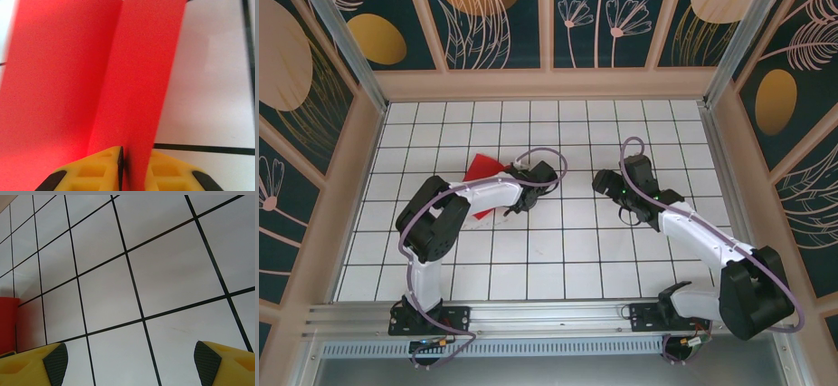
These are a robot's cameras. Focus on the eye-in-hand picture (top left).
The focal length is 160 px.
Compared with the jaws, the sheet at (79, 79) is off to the left.
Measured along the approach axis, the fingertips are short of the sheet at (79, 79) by 6.8 centimetres.
